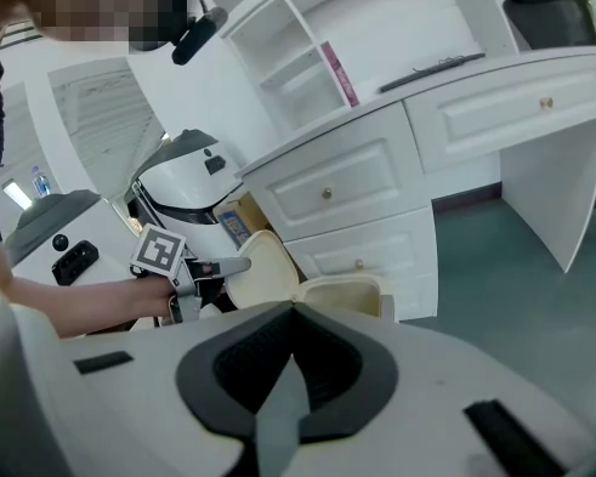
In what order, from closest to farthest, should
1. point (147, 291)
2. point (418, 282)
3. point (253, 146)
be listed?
1. point (147, 291)
2. point (418, 282)
3. point (253, 146)

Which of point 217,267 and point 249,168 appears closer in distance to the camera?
point 217,267

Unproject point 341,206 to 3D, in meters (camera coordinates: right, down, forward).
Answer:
(0.101, -0.071, 0.409)

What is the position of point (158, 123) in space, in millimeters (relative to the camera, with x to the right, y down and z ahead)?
(-3044, -2393, 2840)

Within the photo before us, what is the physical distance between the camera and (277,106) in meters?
0.650

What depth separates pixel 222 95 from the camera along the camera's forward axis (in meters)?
0.893

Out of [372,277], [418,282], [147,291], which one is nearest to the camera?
[147,291]

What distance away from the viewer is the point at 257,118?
3.106 ft

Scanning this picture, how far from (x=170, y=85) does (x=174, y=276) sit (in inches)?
63.09

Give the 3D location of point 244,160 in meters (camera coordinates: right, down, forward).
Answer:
(-0.382, -0.547, 1.188)

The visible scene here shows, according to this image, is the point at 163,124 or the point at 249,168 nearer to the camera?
the point at 249,168

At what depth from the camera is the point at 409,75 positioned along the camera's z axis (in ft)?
1.639

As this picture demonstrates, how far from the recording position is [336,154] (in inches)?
13.10

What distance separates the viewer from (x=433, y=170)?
29.5cm

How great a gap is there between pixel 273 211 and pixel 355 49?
0.851 meters

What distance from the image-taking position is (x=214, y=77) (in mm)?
814

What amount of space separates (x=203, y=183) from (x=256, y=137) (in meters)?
0.478

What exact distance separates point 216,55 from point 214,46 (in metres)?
0.060

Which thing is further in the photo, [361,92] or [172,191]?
[172,191]

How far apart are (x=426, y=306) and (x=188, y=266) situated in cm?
72.9

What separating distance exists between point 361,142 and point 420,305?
594mm

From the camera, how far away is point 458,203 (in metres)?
0.902

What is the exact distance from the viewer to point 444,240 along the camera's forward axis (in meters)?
0.825
